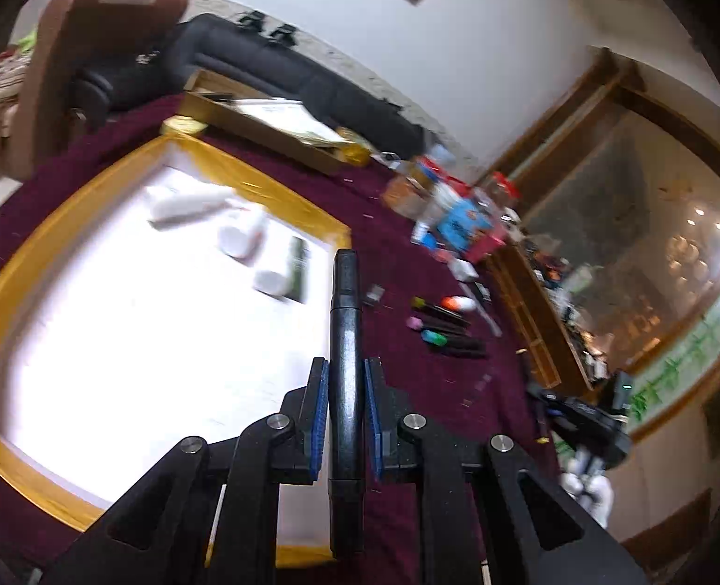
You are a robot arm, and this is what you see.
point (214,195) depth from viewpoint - 25 cm
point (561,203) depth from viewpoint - 138 cm
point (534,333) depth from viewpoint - 107 cm
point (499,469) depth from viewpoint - 6 cm
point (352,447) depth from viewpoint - 10 cm
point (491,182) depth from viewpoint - 59 cm
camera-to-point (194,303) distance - 19 cm
